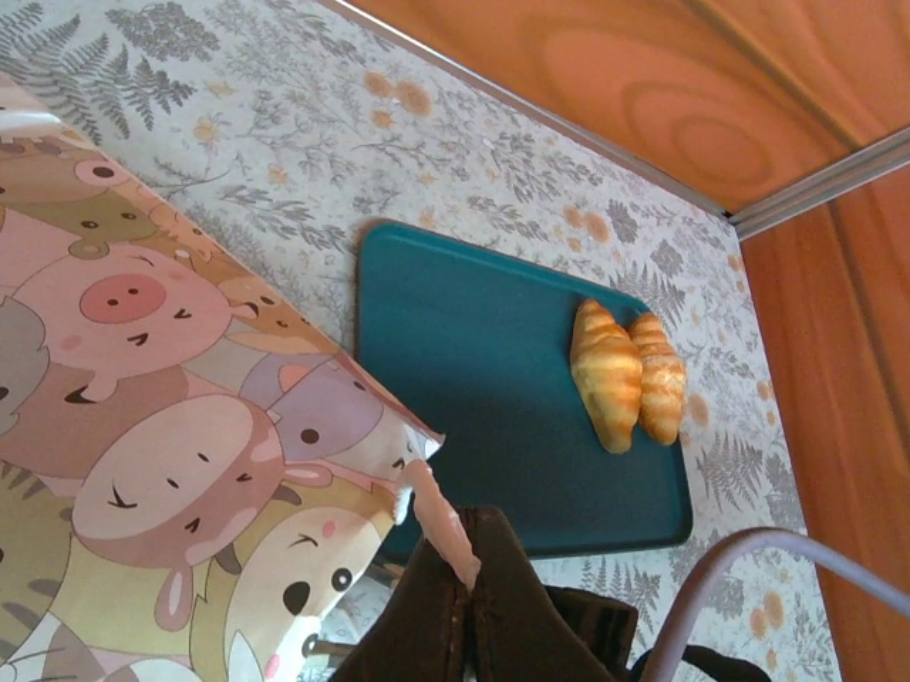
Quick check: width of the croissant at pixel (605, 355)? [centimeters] roughly 6.3 cm
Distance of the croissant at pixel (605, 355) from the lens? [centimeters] roughly 51.8 cm
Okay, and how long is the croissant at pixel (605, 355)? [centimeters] roughly 13.6 cm
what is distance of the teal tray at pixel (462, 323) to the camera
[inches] roughly 19.2 in
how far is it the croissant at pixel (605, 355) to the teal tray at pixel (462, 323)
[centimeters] roughly 14.0 cm
